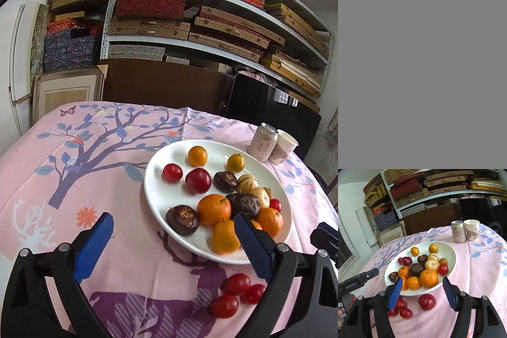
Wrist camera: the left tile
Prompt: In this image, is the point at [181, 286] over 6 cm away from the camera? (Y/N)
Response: Y.

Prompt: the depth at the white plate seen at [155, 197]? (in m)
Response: It's 0.203 m away.

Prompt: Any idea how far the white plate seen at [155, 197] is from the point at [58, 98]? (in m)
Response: I get 1.186 m.

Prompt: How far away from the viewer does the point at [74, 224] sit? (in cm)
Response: Looks like 17.6 cm.

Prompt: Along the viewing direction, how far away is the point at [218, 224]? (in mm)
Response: About 171 mm from the camera.

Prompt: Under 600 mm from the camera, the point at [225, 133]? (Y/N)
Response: Y.

